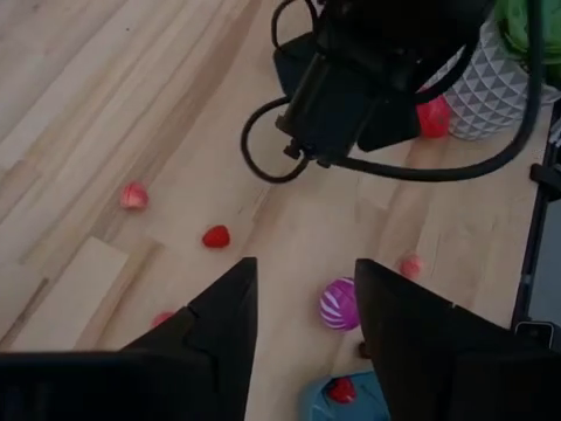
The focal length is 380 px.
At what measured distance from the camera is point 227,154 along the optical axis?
42.3 centimetres

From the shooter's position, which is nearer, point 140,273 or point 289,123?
point 289,123

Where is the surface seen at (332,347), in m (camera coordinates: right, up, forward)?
(0.054, -0.143, 0.393)

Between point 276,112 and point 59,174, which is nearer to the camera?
point 59,174

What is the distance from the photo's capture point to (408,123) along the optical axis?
35.5 cm

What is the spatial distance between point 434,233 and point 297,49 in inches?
10.91

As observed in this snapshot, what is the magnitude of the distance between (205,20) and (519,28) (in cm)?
35.6

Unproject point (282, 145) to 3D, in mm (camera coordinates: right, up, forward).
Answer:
(2, 76, 447)

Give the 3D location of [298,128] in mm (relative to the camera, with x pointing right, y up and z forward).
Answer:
(12, 56, 258)

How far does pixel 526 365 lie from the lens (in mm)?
45

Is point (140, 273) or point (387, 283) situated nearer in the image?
point (387, 283)

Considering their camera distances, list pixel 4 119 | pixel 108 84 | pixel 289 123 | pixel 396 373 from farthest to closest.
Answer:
pixel 108 84
pixel 4 119
pixel 289 123
pixel 396 373

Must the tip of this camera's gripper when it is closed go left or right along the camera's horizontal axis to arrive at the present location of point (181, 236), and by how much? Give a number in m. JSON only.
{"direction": "left", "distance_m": 0.108}

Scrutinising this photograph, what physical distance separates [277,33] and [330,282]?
0.33 metres

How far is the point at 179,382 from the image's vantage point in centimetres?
4.3

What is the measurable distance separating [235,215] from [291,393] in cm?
18.7

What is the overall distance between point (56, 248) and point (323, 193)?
0.923 ft

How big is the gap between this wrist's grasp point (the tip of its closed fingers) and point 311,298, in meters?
0.30

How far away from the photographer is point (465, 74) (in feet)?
1.49

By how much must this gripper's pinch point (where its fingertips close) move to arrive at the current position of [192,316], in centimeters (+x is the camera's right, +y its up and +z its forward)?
(-2.4, 0.0, -4.0)

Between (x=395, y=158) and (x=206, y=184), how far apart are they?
24.5cm

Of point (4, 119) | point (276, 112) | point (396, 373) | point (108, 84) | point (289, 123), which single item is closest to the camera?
point (396, 373)

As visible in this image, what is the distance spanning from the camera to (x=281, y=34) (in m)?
0.49

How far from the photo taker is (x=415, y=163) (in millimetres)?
496

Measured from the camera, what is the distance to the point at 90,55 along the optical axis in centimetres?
41.0

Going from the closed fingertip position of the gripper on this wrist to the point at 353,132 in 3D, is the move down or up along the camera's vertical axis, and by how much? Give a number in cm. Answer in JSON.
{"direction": "up", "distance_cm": 7.3}

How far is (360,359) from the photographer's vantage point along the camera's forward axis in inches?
15.66
